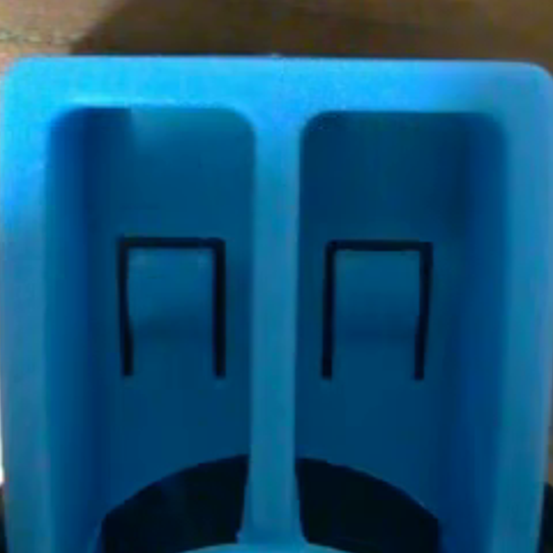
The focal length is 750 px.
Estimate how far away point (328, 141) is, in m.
0.079
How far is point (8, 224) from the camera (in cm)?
6.9
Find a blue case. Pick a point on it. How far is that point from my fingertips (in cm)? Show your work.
Where the fingertips would meet: pixel (263, 522), depth ≈ 9.5 cm
Blue case: pixel (279, 215), depth ≈ 6.9 cm
Forward = object depth - fingertip depth = 6.9 - 9.5 = -2.6 cm
Right of the fingertips ≈ 0.2 cm
Down from the fingertips ≈ -3.8 cm
Straight-line distance = √(forward² + right² + down²) = √((-2.6)² + 0.2² + (-3.8)²) = 4.6 cm
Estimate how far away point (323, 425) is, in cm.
8.3
